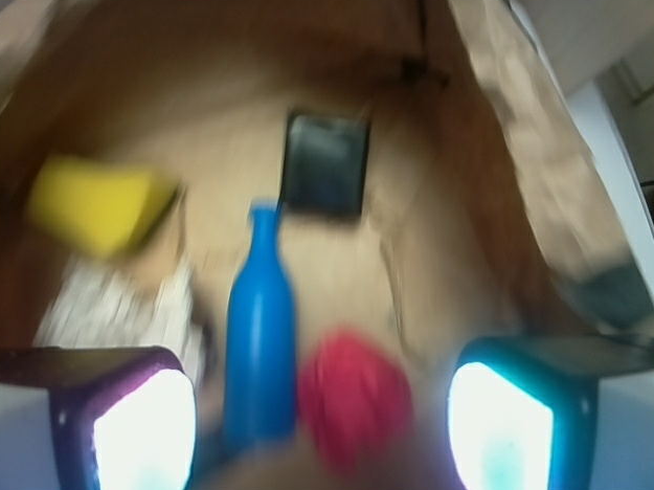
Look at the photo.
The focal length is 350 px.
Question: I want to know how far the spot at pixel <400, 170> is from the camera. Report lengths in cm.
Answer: Around 20.1cm.

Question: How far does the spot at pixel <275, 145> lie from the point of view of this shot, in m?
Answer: The spot at pixel <275, 145> sits about 0.198m away.

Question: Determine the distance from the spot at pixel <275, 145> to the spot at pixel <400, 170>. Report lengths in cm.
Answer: My estimate is 7.3cm.

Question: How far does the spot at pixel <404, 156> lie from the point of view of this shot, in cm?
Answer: It's roughly 20.2cm from the lens.

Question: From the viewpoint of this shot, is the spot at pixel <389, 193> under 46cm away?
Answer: yes

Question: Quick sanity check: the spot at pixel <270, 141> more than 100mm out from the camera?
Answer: yes

